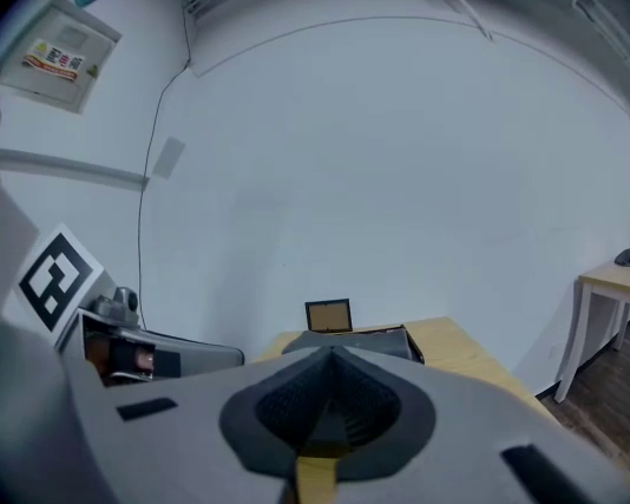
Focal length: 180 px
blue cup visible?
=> No.
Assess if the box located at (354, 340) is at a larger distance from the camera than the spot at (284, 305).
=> No.
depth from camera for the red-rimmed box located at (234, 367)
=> I can't see the red-rimmed box here.
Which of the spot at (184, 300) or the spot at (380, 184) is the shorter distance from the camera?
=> The spot at (380, 184).
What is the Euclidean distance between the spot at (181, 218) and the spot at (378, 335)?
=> Roughly 917mm.
